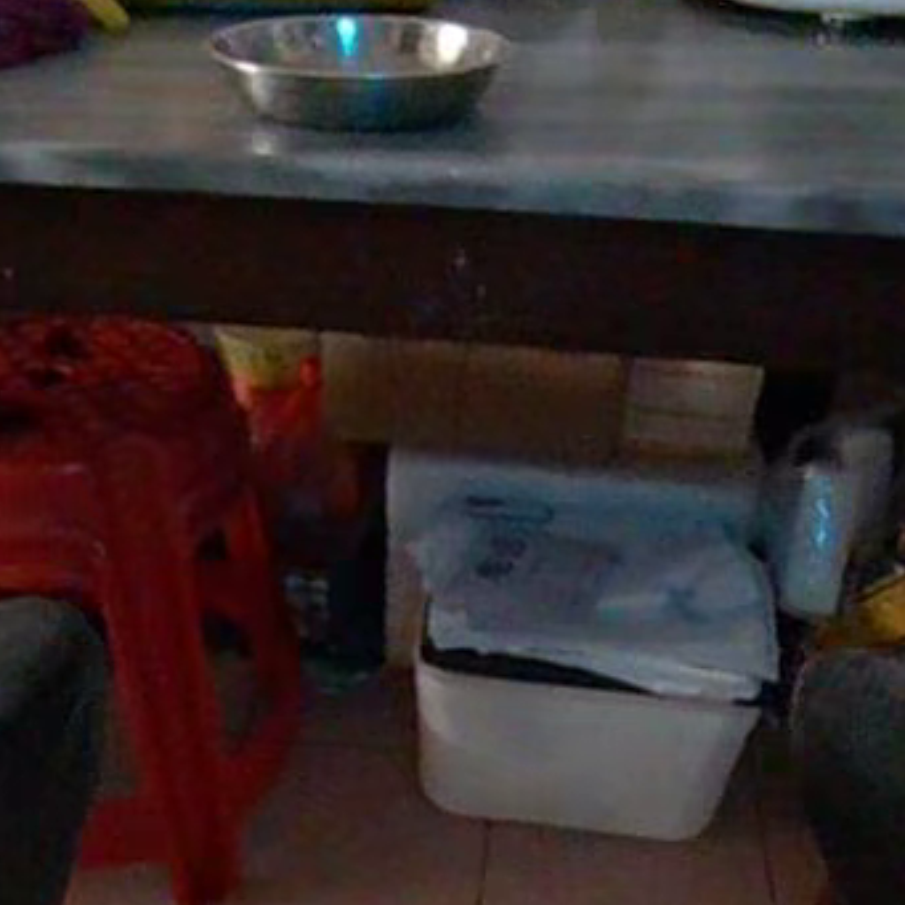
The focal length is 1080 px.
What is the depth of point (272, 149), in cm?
49.4
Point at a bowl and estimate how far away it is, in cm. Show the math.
Position in the image: (399, 96)
Edge pixels: (229, 71), (494, 71)
Apparent size = 494 - 229 = 265 px
True size ~ 12.7 cm
Distance from the camera = focal length * true size / apparent size = 1080 * 12.7 / 265 = 51.8 cm
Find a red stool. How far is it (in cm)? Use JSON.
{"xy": [65, 457], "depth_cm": 76.4}
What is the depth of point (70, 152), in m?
0.493
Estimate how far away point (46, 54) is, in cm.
64.9
